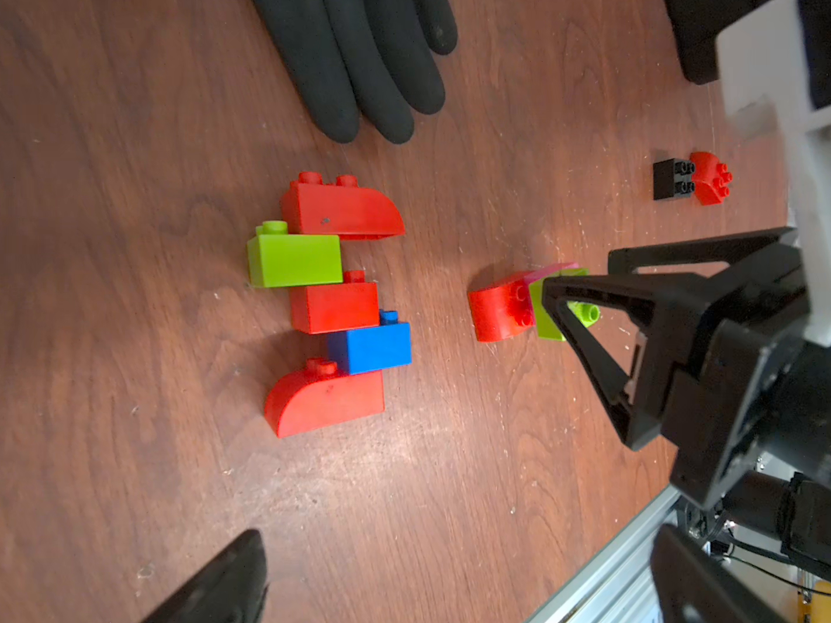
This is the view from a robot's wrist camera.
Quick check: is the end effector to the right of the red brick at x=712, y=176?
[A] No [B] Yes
A
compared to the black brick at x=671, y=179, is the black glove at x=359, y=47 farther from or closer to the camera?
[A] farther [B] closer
B
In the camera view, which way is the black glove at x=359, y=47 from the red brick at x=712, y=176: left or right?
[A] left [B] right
A
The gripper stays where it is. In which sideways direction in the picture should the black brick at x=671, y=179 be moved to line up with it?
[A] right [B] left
B
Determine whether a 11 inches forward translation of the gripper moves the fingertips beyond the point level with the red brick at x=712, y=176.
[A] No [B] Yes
A
